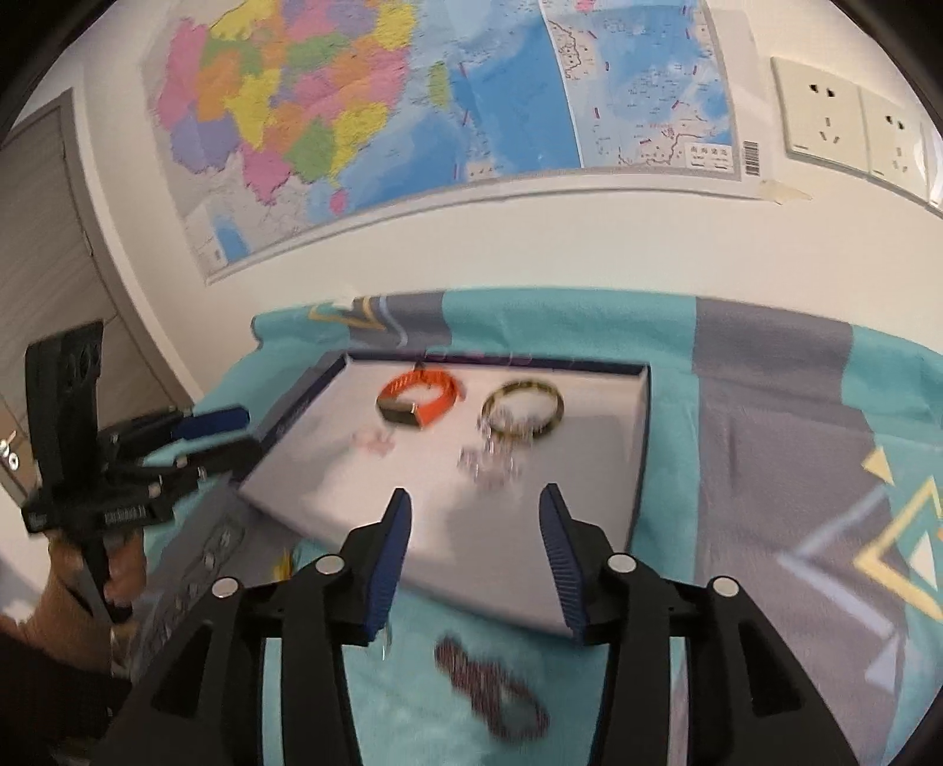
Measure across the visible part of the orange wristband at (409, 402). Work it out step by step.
Physical span ≈ 6.6 cm
Endpoints: (385, 419), (450, 375)
Span in pixels = √((450 - 385)² + (419 - 375)²) = 78 px
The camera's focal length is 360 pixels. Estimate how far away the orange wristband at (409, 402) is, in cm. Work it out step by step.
Distance from the camera = focal length · physical span / span in pixels = 360 · 6.6 / 78 = 30.5 cm
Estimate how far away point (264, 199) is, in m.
0.394
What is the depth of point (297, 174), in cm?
34.6
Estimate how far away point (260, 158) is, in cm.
34.4
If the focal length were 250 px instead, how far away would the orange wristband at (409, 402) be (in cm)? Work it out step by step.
Distance from the camera = focal length · physical span / span in pixels = 250 · 6.6 / 78 = 21.2 cm
